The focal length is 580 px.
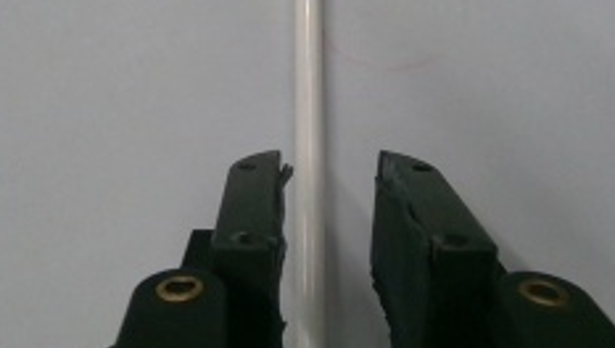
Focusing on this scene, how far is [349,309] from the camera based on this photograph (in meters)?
0.122

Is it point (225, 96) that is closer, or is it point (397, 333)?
point (397, 333)

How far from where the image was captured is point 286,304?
0.126m

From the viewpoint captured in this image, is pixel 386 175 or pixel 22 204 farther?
pixel 22 204

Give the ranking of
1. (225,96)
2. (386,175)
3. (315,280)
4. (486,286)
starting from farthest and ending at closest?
(225,96) > (315,280) > (386,175) > (486,286)

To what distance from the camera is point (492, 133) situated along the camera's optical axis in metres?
0.136

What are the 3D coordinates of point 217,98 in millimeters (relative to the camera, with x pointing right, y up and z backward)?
(-23, 20, -148)

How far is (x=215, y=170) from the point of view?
0.139 m

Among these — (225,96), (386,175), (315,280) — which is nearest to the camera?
(386,175)

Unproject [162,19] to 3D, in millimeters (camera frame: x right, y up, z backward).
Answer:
(-42, 44, -160)

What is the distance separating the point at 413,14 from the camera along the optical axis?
0.499 ft

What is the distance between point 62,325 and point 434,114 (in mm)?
99

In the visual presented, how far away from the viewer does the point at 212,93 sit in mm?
148

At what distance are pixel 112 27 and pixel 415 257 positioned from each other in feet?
0.400

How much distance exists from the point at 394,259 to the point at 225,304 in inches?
1.17

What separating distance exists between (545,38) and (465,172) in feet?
0.139

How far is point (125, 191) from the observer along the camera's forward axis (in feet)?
0.457

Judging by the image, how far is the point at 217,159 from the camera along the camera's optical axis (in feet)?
0.460

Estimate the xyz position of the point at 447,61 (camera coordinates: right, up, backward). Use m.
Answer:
(0.035, 0.028, -0.145)

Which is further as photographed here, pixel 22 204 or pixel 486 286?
pixel 22 204

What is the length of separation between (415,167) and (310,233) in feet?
0.136

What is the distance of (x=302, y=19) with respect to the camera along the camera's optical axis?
15.4 cm
